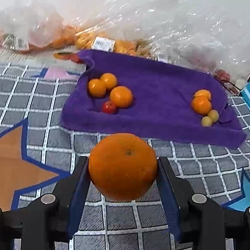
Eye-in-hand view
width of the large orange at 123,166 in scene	0.040 m.
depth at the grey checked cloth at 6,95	0.316 m.
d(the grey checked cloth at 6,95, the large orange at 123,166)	0.311 m.
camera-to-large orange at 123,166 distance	0.102 m.
